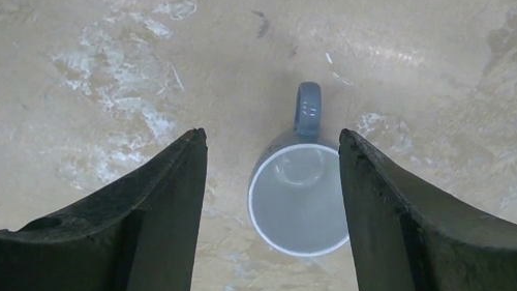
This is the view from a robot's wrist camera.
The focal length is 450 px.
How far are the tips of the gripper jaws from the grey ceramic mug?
approx. 196 millimetres
